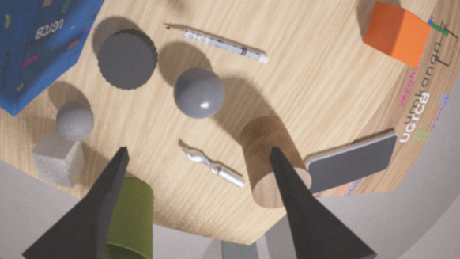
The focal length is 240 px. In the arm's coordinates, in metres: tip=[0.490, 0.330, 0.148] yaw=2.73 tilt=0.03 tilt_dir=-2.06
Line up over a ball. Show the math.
Ball: pixel (198, 93)
Where the gripper would land: (199, 107)
Error right in the picture ≈ 0.000 m
Error up in the picture ≈ 0.011 m
Picture right, in the arm's axes = (cos(yaw), sin(yaw)) = (cos(2.73), sin(2.73)) = (-0.916, 0.400)
Picture up, in the arm's axes = (-sin(yaw), cos(yaw)) = (-0.400, -0.916)
Move = error right * picture right + error up * picture up = 0.000 * (-0.916, 0.400) + 0.011 * (-0.400, -0.916) = (-0.004, -0.010) m
New position = tip + move = (0.490, 0.330) + (-0.004, -0.010) = (0.486, 0.320) m
Distance to move = sqrt((-0.004)^2 + (-0.010)^2) = 0.011 m
Already lined up (within 0.02 m)? 0.011 < 0.02, so yes
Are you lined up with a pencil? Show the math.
Pencil: pixel (220, 43)
Where the gripper would land: (199, 107)
Error right in the picture ≈ 0.018 m
Error up in the picture ≈ 0.039 m
Picture right, in the arm's axes = (cos(yaw), sin(yaw)) = (cos(2.73), sin(2.73)) = (-0.916, 0.400)
Picture up, in the arm's axes = (-sin(yaw), cos(yaw)) = (-0.400, -0.916)
Move = error right * picture right + error up * picture up = 0.018 * (-0.916, 0.400) + 0.039 * (-0.400, -0.916) = (-0.032, -0.029) m
New position = tip + move = (0.490, 0.330) + (-0.032, -0.029) = (0.458, 0.301) m
Distance to move = sqrt((-0.032)^2 + (-0.029)^2) = 0.043 m
Lined up (within 0.02 m)? 0.043 >= 0.02, so no
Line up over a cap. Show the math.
Cap: pixel (127, 59)
Where the gripper would land: (199, 107)
Error right in the picture ≈ -0.058 m
Error up in the picture ≈ 0.030 m
Picture right, in the arm's axes = (cos(yaw), sin(yaw)) = (cos(2.73), sin(2.73)) = (-0.916, 0.400)
Picture up, in the arm's axes = (-sin(yaw), cos(yaw)) = (-0.400, -0.916)
Move = error right * picture right + error up * picture up = -0.058 * (-0.916, 0.400) + 0.030 * (-0.400, -0.916) = (0.041, -0.051) m
New position = tip + move = (0.490, 0.330) + (0.041, -0.051) = (0.531, 0.279) m
Distance to move = sqrt(0.041^2 + (-0.051)^2) = 0.065 m
Already lined up (within 0.02 m)? 0.065 >= 0.02, so no
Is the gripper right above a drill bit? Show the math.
Drill bit: pixel (215, 167)
Where the gripper would land: (199, 107)
Error right in the picture ≈ 0.017 m
Error up in the picture ≈ -0.094 m
Picture right, in the arm's axes = (cos(yaw), sin(yaw)) = (cos(2.73), sin(2.73)) = (-0.916, 0.400)
Picture up, in the arm's axes = (-sin(yaw), cos(yaw)) = (-0.400, -0.916)
Move = error right * picture right + error up * picture up = 0.017 * (-0.916, 0.400) + (-0.094) * (-0.400, -0.916) = (0.022, 0.093) m
New position = tip + move = (0.490, 0.330) + (0.022, 0.093) = (0.512, 0.423) m
Distance to move = sqrt(0.022^2 + 0.093^2) = 0.096 m
Lined up (within 0.02 m)? 0.096 >= 0.02, so no
